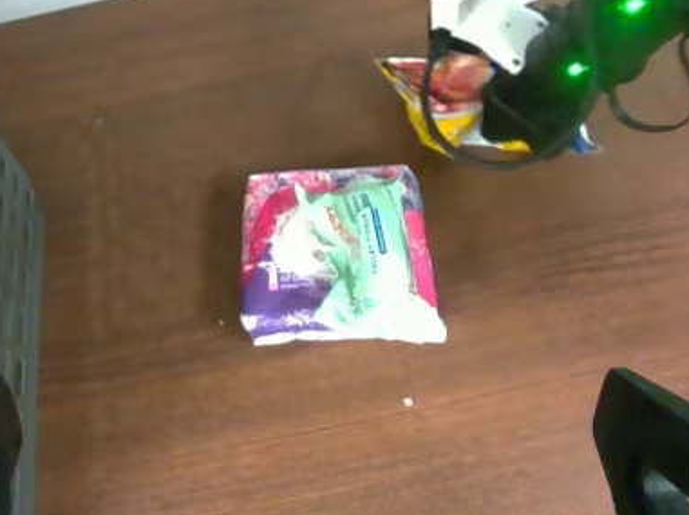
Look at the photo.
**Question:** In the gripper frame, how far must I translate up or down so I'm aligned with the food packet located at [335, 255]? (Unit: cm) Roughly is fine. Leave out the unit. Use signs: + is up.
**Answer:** -14

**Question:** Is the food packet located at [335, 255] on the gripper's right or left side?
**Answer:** right

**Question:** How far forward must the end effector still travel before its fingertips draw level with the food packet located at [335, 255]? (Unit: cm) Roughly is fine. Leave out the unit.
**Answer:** 27

